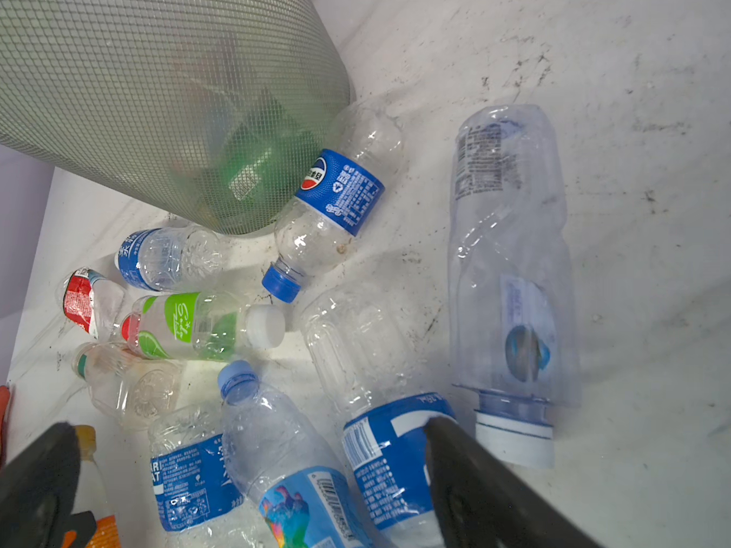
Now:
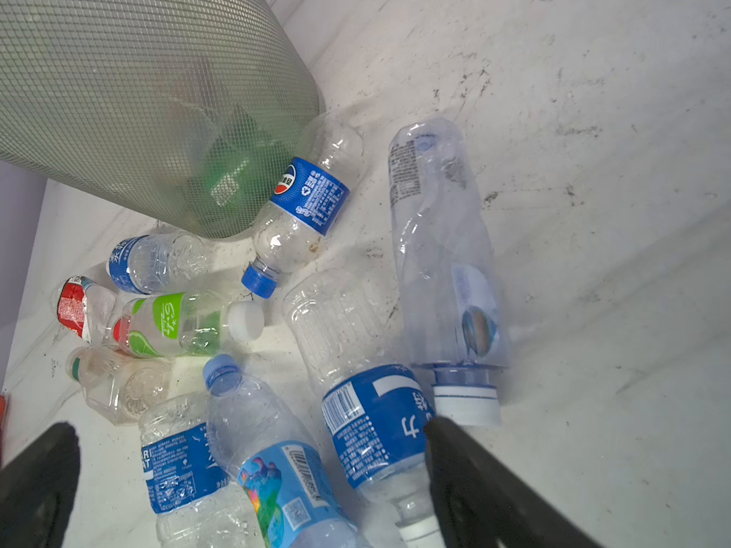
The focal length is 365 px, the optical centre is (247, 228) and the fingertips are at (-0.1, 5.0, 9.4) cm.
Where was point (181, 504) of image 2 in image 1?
[193, 524]
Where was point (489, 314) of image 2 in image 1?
[542, 336]
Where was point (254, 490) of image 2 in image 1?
[278, 525]
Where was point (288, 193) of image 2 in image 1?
[317, 189]
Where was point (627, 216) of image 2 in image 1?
[724, 228]
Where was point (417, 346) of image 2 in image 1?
[464, 366]
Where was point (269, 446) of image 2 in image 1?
[294, 472]
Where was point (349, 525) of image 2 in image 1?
out of view
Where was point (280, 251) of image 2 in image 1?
[306, 252]
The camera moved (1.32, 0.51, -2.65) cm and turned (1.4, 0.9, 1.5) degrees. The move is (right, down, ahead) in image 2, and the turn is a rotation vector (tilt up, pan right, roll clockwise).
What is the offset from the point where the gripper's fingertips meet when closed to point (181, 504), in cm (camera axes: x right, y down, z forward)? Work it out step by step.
Match in image 1: (193, 524)
Lens distortion: small
Corrected for the turn = (193, 524) rotated by (-1.4, -0.9, -1.5) degrees = (194, 541)
Shift in y = 541 − 504 = 37 px
Pixels from centre = 541 − 228 = 313 px
Depth = (focal length × move down − pixels from centre × move ahead) ÷ shift = (365 × 0.51 − 313 × (-2.65)) ÷ 37 = (186.15 − (-829.45)) ÷ 37 = 1015.6 ÷ 37 = 27.4 cm
Right of the camera ≈ -5.0 cm
Down from the camera ≈ 19.5 cm
Offset = (right, down, depth) − fingertips = (-5.0, 19.5, 27.4) − (-0.1, 5.0, 9.4) = (-4.9, 14.5, 18.0) cm
Would closing now pinch that exact spot? no
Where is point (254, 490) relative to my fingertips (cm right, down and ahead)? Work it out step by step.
Match in image 1: (278, 525)
Lens distortion: small
Corrected for the turn = (278, 525) rotated by (-1.4, -0.9, -1.5) degrees = (281, 539)
Shift in y = 539 − 490 = 49 px
Pixels from centre = 539 − 228 = 311 px
Depth = (focal length × move down − pixels from centre × move ahead) ÷ shift = (365 × 0.51 − 311 × (-2.65)) ÷ 49 = (186.15 − (-824.15)) ÷ 49 = 1010.3 ÷ 49 = 20.6 cm
Right of the camera ≈ 0.4 cm
Down from the camera ≈ 13.9 cm
Offset = (right, down, depth) − fingertips = (0.4, 13.9, 20.6) − (-0.1, 5.0, 9.4) = (0.5, 8.9, 11.2) cm
Would closing now pinch that exact spot? no
